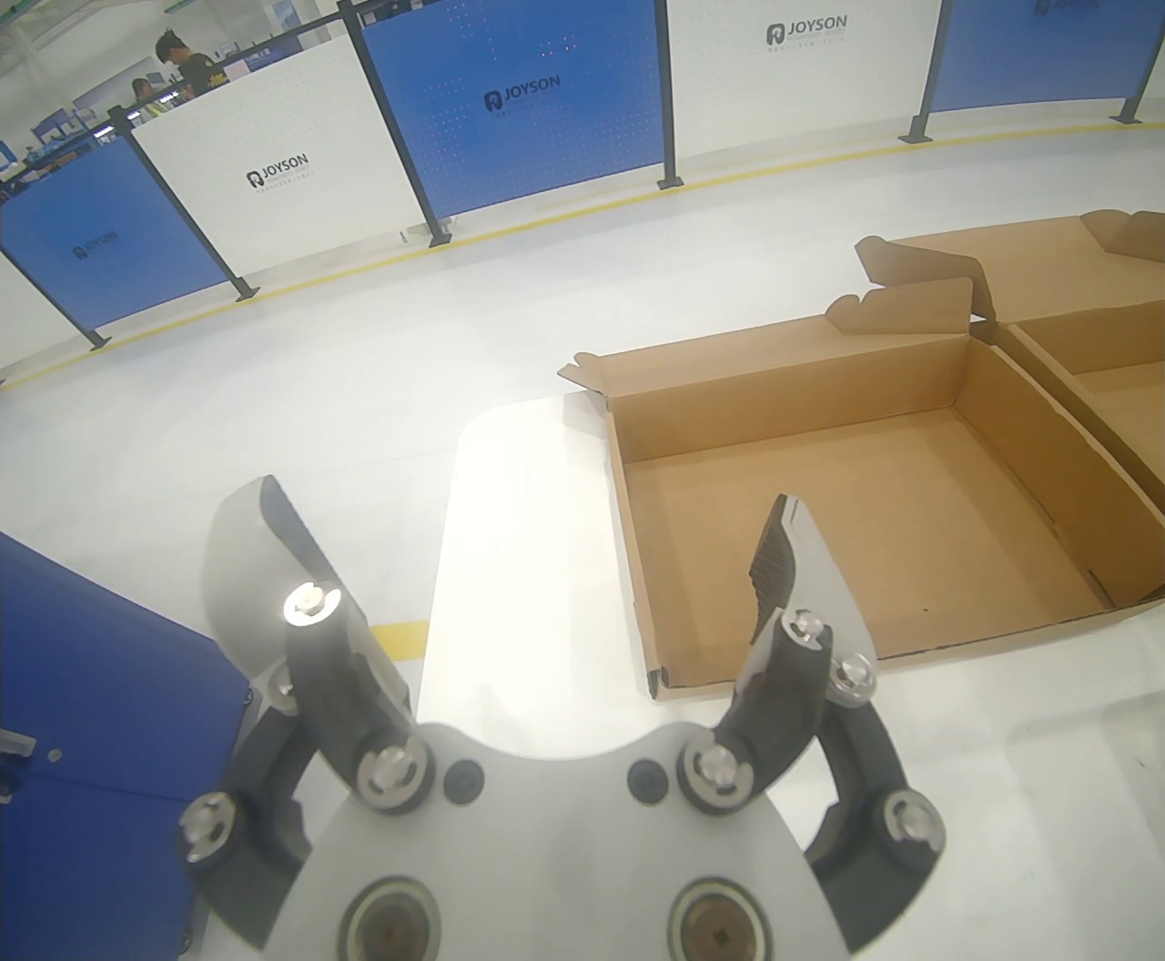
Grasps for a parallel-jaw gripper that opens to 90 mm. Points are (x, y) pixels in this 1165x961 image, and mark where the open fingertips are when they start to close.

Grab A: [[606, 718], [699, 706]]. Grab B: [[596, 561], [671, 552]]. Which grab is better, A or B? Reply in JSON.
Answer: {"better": "B", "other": "slips"}

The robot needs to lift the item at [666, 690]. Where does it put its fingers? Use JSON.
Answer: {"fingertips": [[609, 548], [650, 533]]}

